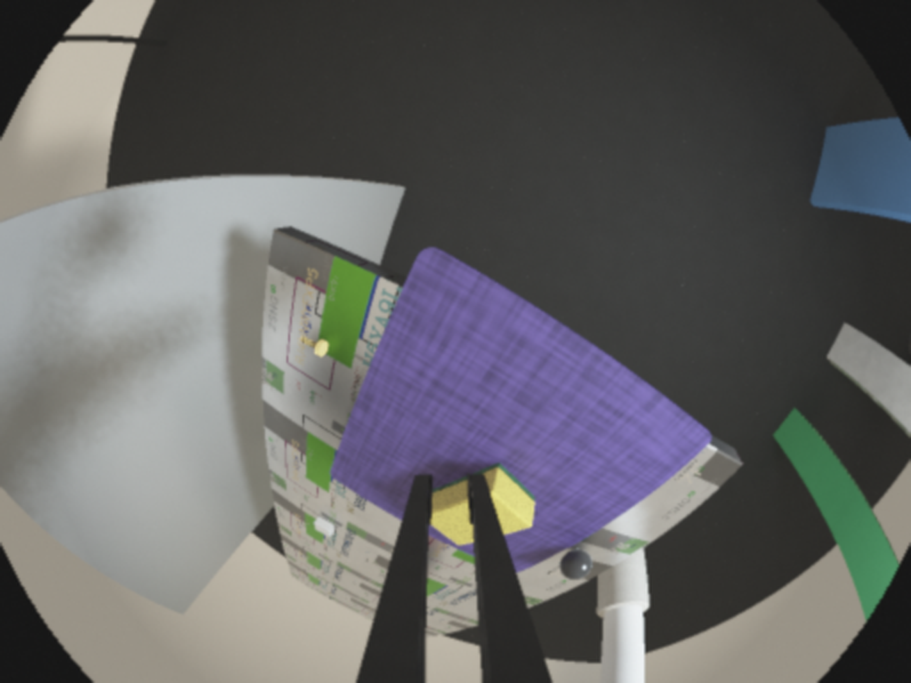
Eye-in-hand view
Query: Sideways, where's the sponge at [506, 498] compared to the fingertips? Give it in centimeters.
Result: Right: 4.7cm.
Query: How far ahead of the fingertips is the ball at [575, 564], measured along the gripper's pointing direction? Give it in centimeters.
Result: 6.6cm.
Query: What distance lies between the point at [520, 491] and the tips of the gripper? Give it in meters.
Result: 0.180m.
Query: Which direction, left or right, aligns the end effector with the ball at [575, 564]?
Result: Right.
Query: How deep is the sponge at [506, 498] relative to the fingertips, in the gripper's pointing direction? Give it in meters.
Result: 0.086m.
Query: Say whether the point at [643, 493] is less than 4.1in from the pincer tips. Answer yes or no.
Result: No.
